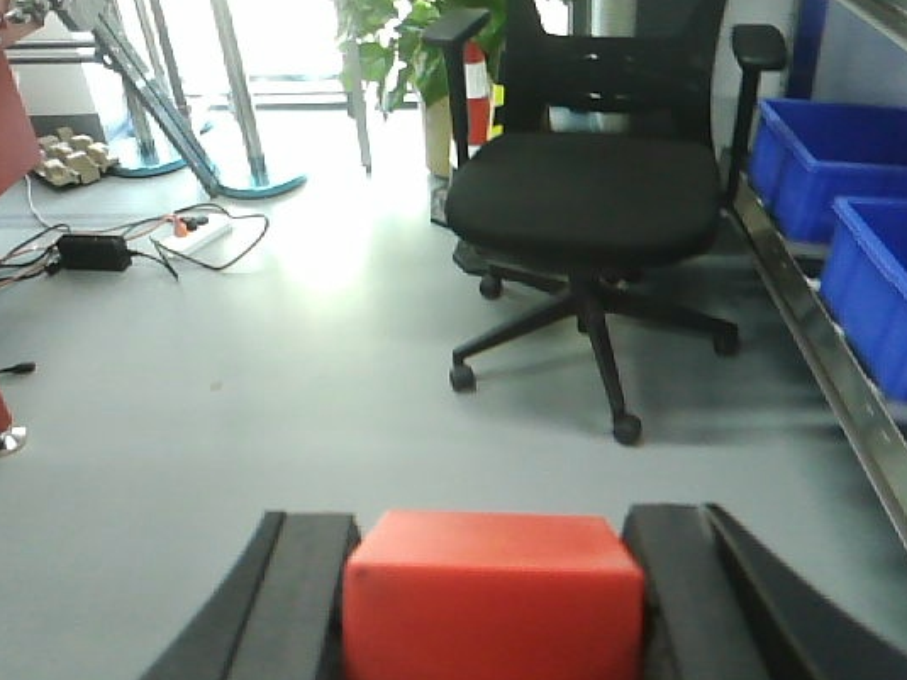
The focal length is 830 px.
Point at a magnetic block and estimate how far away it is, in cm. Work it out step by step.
Position in the image: (494, 624)
Opposite edges: (344, 640), (639, 640)
Apparent span = 639 - 344 = 295 px
Real span ≈ 3.2 cm
Depth = focal length * real span / apparent span = 830 * 3.2 / 295 = 9.0 cm
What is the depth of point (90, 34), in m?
2.04
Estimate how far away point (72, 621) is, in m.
1.29
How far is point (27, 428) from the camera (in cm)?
167.0
